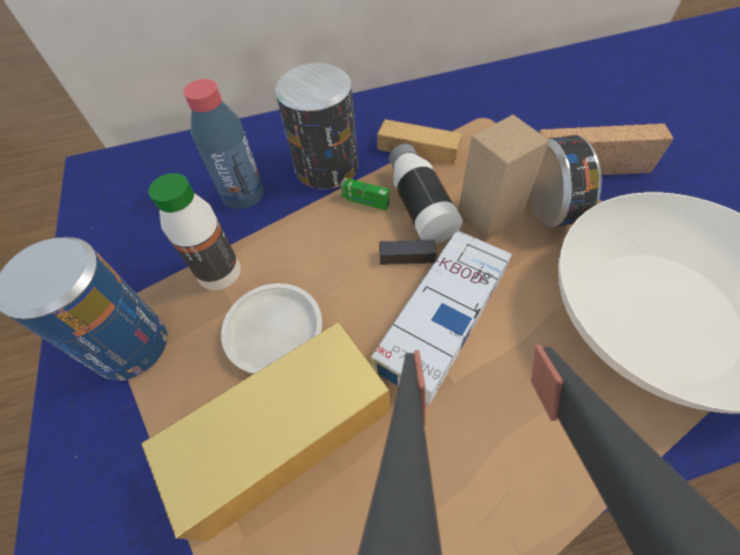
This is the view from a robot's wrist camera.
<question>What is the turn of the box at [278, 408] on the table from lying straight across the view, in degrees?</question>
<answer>34 deg</answer>
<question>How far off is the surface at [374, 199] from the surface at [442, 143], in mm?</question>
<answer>106mm</answer>
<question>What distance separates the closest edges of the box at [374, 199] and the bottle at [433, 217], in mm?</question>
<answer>8mm</answer>
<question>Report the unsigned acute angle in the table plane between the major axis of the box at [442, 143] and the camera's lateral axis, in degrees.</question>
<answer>19 deg</answer>
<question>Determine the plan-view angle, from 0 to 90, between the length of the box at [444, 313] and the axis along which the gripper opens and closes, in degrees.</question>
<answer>56 deg</answer>
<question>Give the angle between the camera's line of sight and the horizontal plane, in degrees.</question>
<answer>57 deg</answer>
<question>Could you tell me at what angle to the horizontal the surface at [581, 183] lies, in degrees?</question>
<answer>47 deg</answer>
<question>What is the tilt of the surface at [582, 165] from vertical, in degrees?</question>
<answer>64 deg</answer>
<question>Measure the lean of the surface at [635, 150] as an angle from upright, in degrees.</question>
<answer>0 deg</answer>
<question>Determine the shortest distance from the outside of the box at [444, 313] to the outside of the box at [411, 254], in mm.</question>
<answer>8mm</answer>
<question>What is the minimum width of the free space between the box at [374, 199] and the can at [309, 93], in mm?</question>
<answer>10mm</answer>
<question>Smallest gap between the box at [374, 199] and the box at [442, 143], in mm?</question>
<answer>77mm</answer>
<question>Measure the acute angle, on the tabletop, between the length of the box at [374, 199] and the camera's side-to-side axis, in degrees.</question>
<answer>22 deg</answer>
